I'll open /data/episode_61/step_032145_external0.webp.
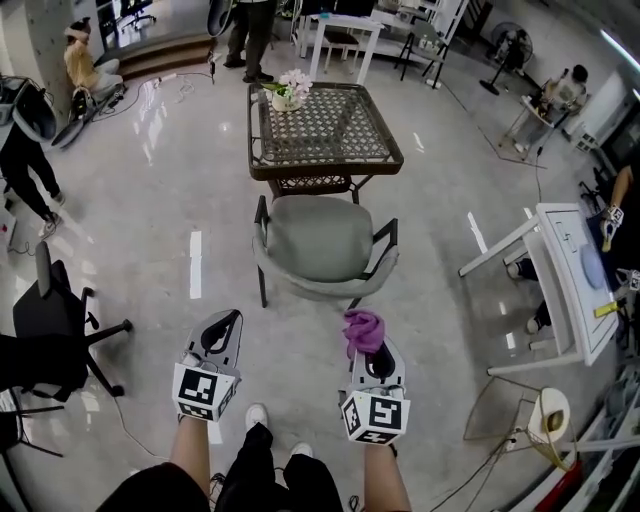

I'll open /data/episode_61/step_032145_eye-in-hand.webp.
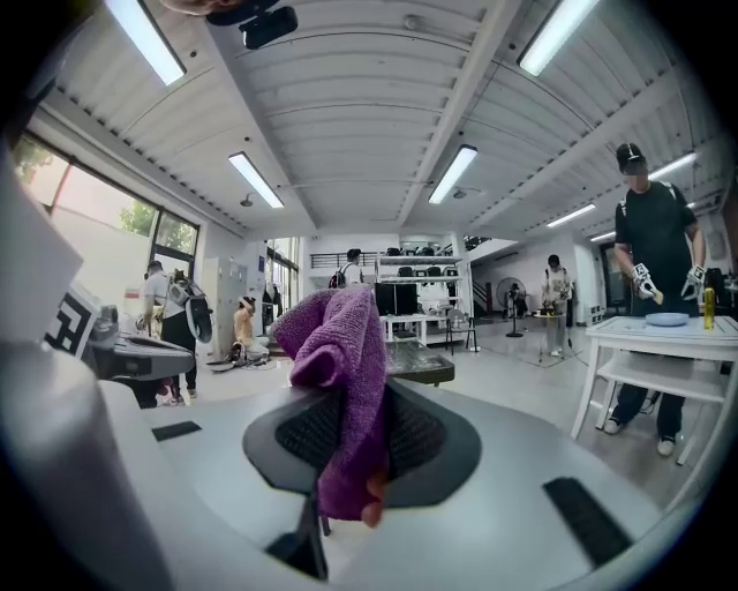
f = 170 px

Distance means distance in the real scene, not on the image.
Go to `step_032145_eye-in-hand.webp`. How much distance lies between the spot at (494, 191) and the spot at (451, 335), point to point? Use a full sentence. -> In the real scene, the spot at (494, 191) and the spot at (451, 335) are separated by 2.90 m, point to point.
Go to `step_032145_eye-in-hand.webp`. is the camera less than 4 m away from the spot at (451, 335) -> Yes.
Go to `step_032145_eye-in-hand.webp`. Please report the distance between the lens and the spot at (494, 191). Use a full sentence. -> The estimated depth of the spot at (494, 191) from the camera is 2.61 m.
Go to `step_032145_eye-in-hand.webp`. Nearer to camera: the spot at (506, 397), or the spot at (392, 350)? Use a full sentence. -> Checking the spot at (506, 397) against the spot at (392, 350), the one with less depth is the spot at (392, 350).
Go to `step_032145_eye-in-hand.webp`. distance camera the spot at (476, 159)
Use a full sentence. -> Judging by eye, the spot at (476, 159) is 1.94 m from the camera.
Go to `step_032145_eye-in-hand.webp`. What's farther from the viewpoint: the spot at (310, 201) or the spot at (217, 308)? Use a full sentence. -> As for the spot at (310, 201) and the spot at (217, 308), the farther away is the spot at (310, 201).
